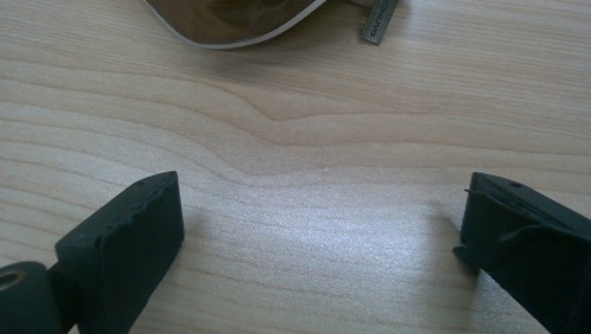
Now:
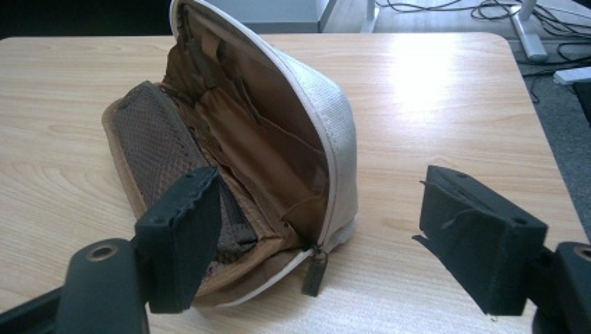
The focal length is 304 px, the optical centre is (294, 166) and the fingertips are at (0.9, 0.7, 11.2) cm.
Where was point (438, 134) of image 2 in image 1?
out of view
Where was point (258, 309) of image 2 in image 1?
[303, 57]
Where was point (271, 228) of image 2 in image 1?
out of view
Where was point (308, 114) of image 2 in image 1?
out of view
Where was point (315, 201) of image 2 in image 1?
out of view
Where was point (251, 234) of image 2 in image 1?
out of view
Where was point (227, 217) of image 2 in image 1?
out of view
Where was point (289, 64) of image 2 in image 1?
out of view
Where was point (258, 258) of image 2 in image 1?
out of view
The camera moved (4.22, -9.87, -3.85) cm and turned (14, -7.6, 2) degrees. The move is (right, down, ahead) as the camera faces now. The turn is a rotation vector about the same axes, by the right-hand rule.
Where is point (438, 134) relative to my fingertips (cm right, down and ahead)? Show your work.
Same point in image 1: out of view, so can't triangulate
Depth ≈ 25.1 cm
Right of the camera = (x − centre x) × depth ÷ focal length = (438 − 294) × 25.1 ÷ 304 = 11.9 cm
Down from the camera = (y − centre y) × depth ÷ focal length = (134 − 166) × 25.1 ÷ 304 = -2.6 cm
Offset = (right, down, depth) − fingertips = (11.9, -2.6, 25.1) − (0.9, 0.7, 11.2) = (11.0, -3.3, 13.9) cm
Between the fingers? no
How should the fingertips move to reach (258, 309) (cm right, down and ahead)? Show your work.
Same point in image 1: (303, 57)
Lens distortion: small
Without the rotation = (303, 57) rotated by (-14, 7.6, -2) degrees = (340, 134)
Disparity in y = 134 − 309 = -175 px
Pixels from centre = 134 − 166 = -32 px
Depth = (focal length × move down − pixels from centre × move ahead) ÷ disparity = (304 × (-9.87) − (-32) × (-3.85)) ÷ (-175) = (-3000.48 − 123.2) ÷ (-175) = -3123.68 ÷ (-175) = 17.8 cm
Right of the camera = (x − centre x) × depth ÷ focal length = (258 − 294) × 17.8 ÷ 304 = -2.1 cm
Down from the camera = (y − centre y) × depth ÷ focal length = (309 − 166) × 17.8 ÷ 304 = 8.4 cm
Offset = (right, down, depth) − fingertips = (-2.1, 8.4, 17.8) − (0.9, 0.7, 11.2) = (-3.0, 7.7, 6.6) cm
Between the fingers? no
